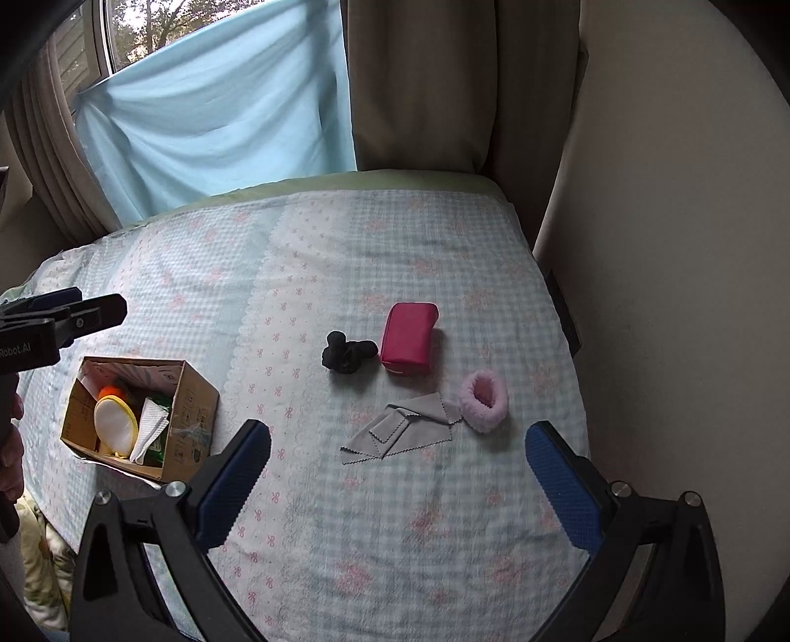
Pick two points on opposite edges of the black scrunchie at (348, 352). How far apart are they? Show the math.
Physical span ≈ 5.9 cm
Edges: (325, 348), (366, 360)
Apparent span = √((366 − 325)² + (360 − 348)²) = 43 px
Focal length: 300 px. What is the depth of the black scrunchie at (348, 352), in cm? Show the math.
Depth = focal length × physical span ÷ apparent span = 300 × 5.9 ÷ 43 = 41.2 cm
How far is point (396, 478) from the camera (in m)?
0.344
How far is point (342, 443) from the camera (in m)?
0.374
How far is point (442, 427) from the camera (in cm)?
37.3
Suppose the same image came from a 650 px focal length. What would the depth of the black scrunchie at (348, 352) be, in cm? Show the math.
Depth = focal length × physical span ÷ apparent span = 650 × 5.9 ÷ 43 = 89.2 cm
